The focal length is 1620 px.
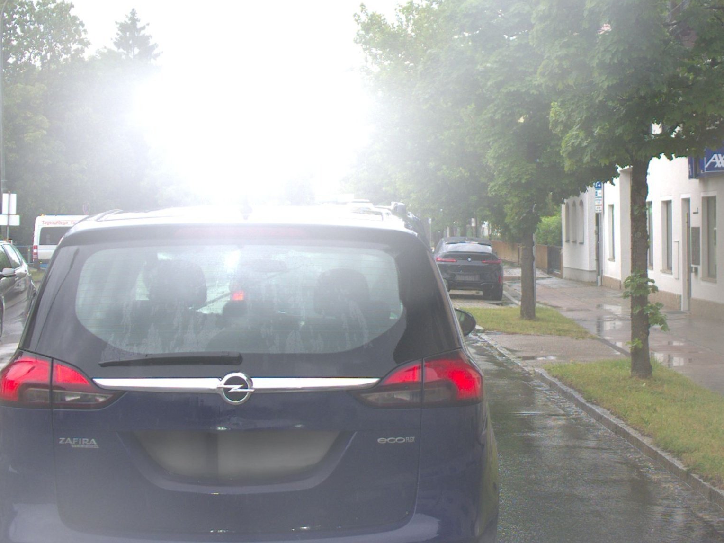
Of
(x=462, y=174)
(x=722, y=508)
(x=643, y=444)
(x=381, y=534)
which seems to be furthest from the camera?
(x=462, y=174)

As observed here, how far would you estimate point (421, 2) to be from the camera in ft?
190

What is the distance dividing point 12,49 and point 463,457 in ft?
180

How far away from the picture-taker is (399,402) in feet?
17.4

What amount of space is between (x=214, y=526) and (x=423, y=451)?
71 cm

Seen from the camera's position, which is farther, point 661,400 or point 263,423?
point 661,400

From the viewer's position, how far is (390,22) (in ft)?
192

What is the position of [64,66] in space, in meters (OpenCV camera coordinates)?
(-10.72, -7.33, 58.45)

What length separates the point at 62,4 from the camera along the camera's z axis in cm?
5828

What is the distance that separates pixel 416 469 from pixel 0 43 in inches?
2114

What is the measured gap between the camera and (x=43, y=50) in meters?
57.1

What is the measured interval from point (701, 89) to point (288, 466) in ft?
37.5

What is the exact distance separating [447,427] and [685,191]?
31.3m

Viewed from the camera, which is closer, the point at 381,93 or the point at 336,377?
the point at 336,377

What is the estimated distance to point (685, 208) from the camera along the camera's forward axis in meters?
37.0

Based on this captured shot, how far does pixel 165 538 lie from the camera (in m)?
5.18

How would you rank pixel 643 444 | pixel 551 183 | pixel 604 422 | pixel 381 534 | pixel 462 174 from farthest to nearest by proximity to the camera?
pixel 462 174 > pixel 551 183 > pixel 604 422 > pixel 643 444 > pixel 381 534

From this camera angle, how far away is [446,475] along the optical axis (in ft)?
17.1

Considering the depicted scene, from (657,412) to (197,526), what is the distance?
29.9ft

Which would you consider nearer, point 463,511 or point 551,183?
point 463,511

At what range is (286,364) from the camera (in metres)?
5.17

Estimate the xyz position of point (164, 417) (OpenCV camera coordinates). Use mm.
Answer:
(-624, 456, 5128)

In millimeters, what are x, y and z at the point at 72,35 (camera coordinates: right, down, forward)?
(-10138, -8207, 56909)
